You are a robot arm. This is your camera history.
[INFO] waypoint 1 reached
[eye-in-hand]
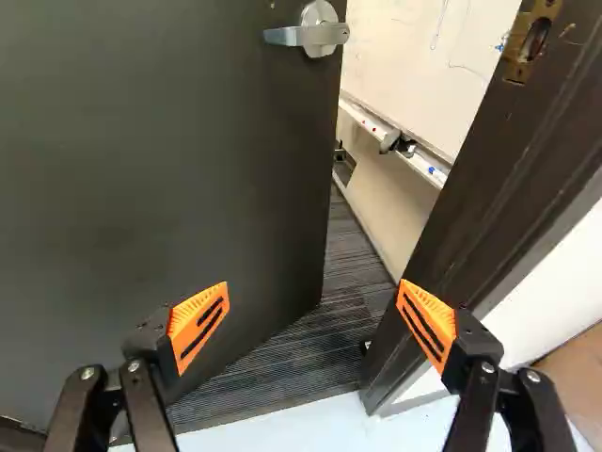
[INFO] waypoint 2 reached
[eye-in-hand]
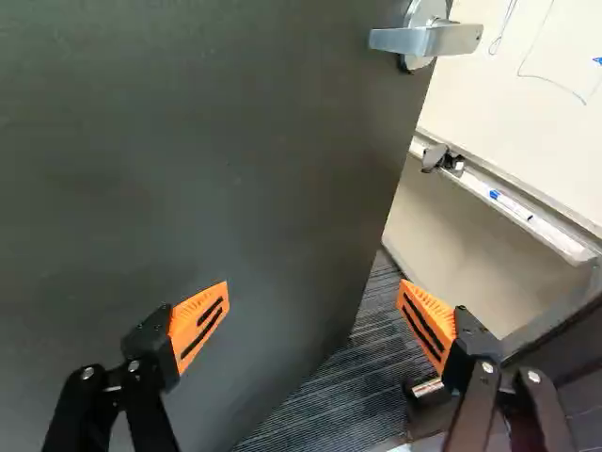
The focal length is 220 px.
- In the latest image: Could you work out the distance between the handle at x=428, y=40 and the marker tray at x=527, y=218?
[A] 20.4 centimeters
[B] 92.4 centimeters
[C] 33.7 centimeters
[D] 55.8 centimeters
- D
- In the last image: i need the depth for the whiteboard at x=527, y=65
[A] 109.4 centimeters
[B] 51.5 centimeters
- B
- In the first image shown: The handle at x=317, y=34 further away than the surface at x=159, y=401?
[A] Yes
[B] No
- A
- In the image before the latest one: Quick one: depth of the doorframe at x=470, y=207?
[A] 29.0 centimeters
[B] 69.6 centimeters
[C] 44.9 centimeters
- A
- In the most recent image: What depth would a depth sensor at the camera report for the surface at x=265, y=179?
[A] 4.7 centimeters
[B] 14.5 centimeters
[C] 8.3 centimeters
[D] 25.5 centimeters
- D
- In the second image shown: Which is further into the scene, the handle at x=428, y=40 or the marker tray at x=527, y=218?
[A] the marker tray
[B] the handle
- A
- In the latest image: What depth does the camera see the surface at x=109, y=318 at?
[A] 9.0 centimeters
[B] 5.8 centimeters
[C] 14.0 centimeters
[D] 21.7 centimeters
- D
